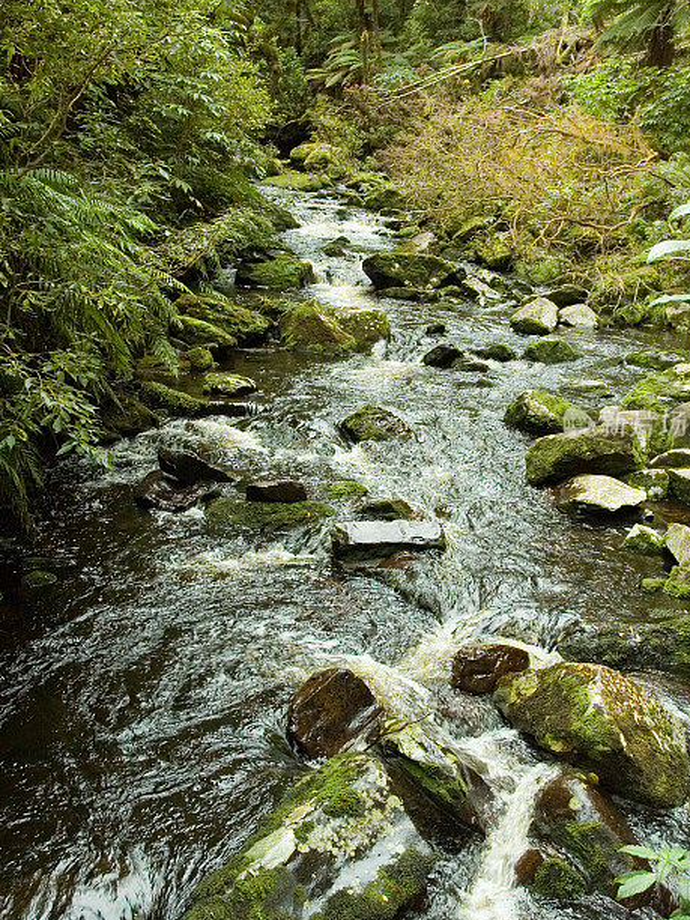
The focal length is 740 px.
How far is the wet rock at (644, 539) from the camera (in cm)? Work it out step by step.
Edges: (627, 533), (664, 546)
Actual span ≈ 27.4 cm
Span in pixels = √((664 − 627)² + (546 − 533)²) = 39 px
Depth = focal length × actual span / span in pixels = 740 × 27.4 / 39 = 519.9 cm
